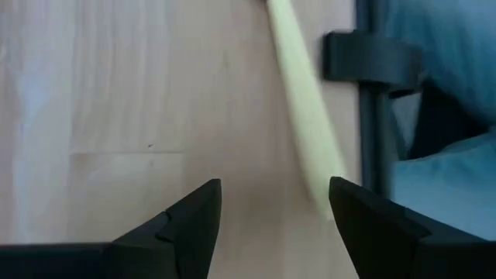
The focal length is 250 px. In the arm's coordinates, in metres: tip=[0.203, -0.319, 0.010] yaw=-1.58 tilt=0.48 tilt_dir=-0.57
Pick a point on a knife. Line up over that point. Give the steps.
Knife: pixel (298, 116)
Spot straight below the gripper: (260, 182)
Gap right in the picture ≈ 0.020 m
Gap up in the picture ≈ 0.034 m
Picture right, in the arm's axes = (cos(yaw), sin(yaw)) = (cos(-1.58), sin(-1.58)) = (-0.009, -1.000)
Picture up, in the arm's axes = (-sin(yaw), cos(yaw)) = (1.000, -0.009)
Move = gap right × picture right + gap up × picture up = 0.020 × (-0.009, -1.000) + 0.034 × (1.000, -0.009) = (0.034, -0.020) m
New position = tip + move = (0.203, -0.319) + (0.034, -0.020) = (0.237, -0.339) m
Length of the move = √(0.034² + (-0.020)²) = 0.039 m
Lined up to begin with (within 0.02 m)? 0.039 ≥ 0.02, so no
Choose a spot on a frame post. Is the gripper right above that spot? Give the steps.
Frame post: pixel (378, 116)
Spot straight below the gripper: (260, 182)
Gap right in the picture ≈ 0.069 m
Gap up in the picture ≈ 0.036 m
Picture right, in the arm's axes = (cos(yaw), sin(yaw)) = (cos(-1.58), sin(-1.58)) = (-0.009, -1.000)
Picture up, in the arm's axes = (-sin(yaw), cos(yaw)) = (1.000, -0.009)
Move = gap right × picture right + gap up × picture up = 0.069 × (-0.009, -1.000) + 0.036 × (1.000, -0.009) = (0.035, -0.069) m
New position = tip + move = (0.203, -0.319) + (0.035, -0.069) = (0.238, -0.388) m
Length of the move = √(0.035² + (-0.069)²) = 0.077 m
Lined up (within 0.02 m)? 0.077 ≥ 0.02, so no
